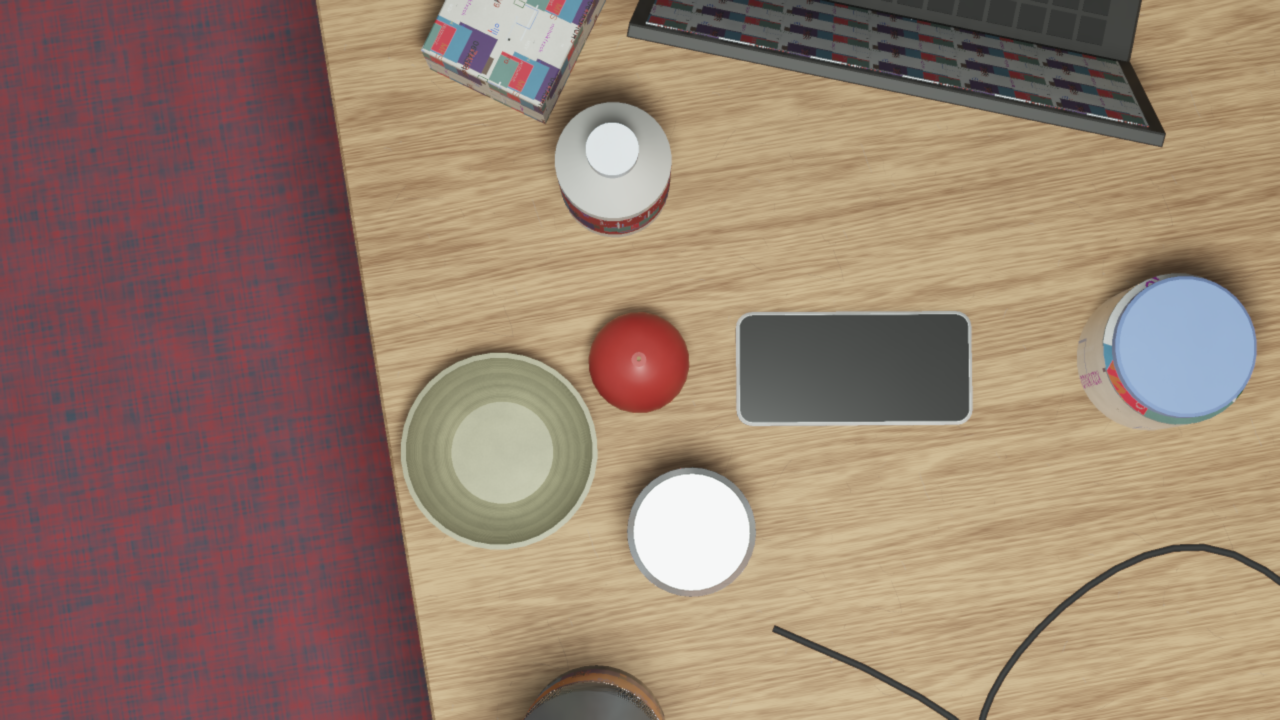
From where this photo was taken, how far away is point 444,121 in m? 1.51 m
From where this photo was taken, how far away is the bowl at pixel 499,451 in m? 1.49 m
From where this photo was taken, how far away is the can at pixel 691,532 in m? 1.38 m
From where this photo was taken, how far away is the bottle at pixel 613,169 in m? 1.37 m
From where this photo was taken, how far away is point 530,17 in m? 1.45 m
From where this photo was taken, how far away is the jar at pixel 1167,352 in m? 1.39 m
